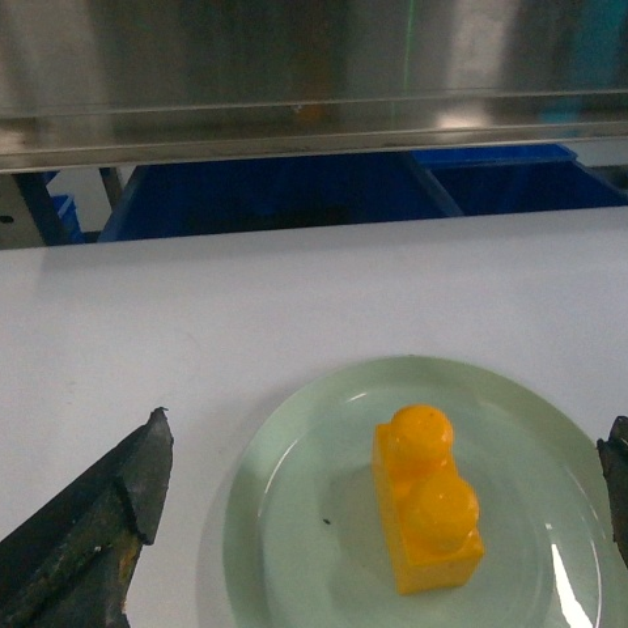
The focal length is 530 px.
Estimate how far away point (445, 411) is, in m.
0.28
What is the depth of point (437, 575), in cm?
20.6
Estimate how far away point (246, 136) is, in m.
0.32
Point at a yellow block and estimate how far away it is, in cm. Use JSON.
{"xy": [427, 503], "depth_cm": 19.4}
